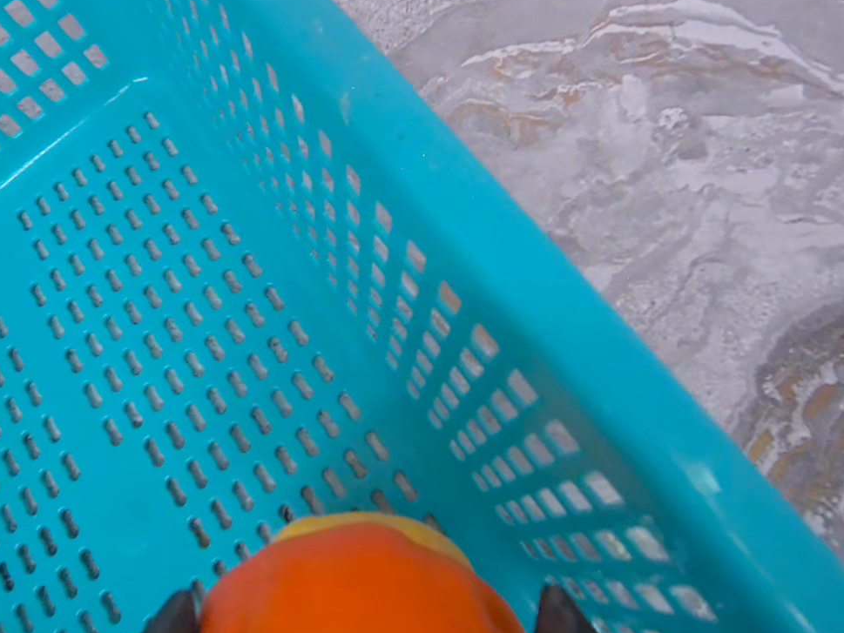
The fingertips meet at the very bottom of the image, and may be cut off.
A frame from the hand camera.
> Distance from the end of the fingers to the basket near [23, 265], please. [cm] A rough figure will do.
20 cm
